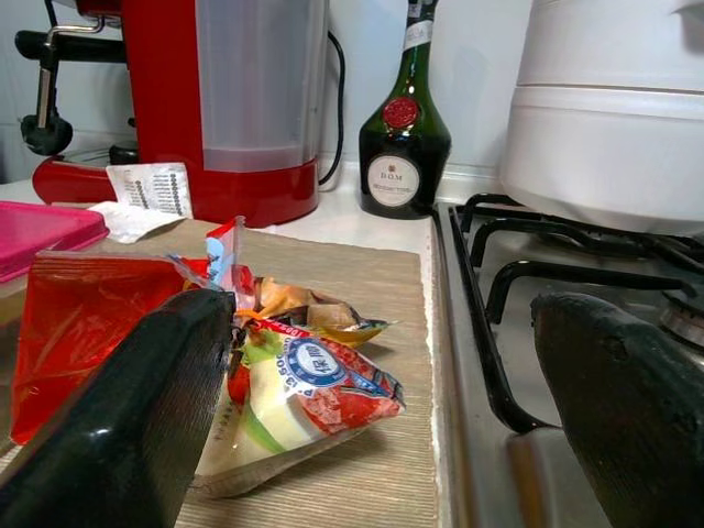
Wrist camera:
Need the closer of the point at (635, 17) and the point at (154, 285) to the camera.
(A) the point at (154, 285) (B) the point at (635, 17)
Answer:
A
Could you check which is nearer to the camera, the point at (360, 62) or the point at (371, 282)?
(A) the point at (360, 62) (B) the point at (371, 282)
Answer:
B
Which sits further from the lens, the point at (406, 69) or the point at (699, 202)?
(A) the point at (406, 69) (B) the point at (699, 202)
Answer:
A
